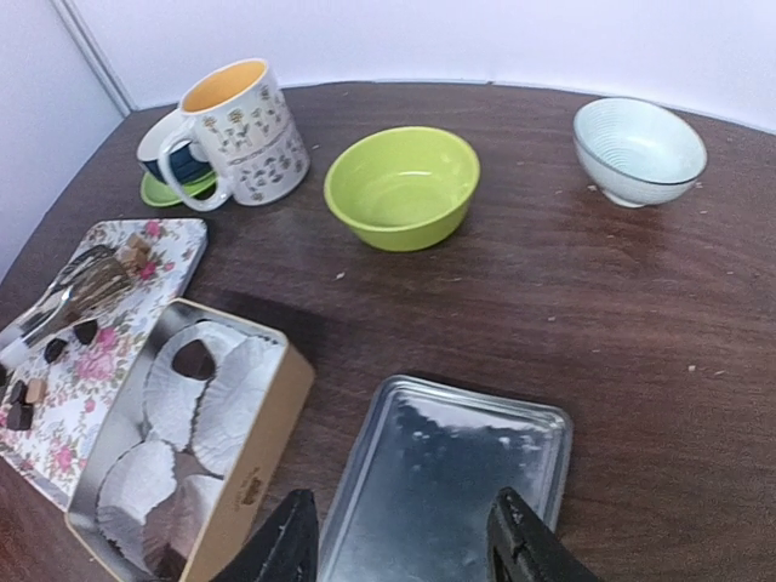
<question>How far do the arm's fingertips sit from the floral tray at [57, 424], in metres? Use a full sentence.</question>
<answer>Measured at the fingertips, my distance to the floral tray at [57, 424] is 0.38 m.</answer>
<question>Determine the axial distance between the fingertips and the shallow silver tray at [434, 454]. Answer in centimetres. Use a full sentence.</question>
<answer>In the gripper's forward direction, the gap from the tips to the shallow silver tray at [434, 454] measures 11 cm.</answer>
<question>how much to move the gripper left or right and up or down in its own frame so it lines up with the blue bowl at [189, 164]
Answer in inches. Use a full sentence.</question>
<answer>The alignment correction needed for the blue bowl at [189, 164] in the end effector's frame is 8 in left and 2 in up.</answer>
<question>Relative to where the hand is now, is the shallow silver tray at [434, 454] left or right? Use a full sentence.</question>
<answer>To bring the tool in line with the shallow silver tray at [434, 454], nudge it right.</answer>
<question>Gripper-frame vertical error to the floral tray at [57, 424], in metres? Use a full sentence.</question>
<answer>For the arm to point straight at the floral tray at [57, 424], its up/down shift in the gripper's frame is 0.14 m down.</answer>
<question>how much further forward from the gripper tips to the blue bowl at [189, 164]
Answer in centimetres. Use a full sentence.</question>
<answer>In the pointing direction, the distance still to close between the jaws and the blue bowl at [189, 164] is 33 cm.</answer>
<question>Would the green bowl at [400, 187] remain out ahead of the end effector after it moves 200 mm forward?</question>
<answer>yep</answer>
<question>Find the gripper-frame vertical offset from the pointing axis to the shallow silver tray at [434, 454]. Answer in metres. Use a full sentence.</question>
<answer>For the arm to point straight at the shallow silver tray at [434, 454], its up/down shift in gripper coordinates is 0.09 m down.</answer>
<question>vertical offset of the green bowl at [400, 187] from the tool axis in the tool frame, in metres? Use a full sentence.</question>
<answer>For the arm to point straight at the green bowl at [400, 187], its up/down shift in the gripper frame is 0.03 m up.</answer>
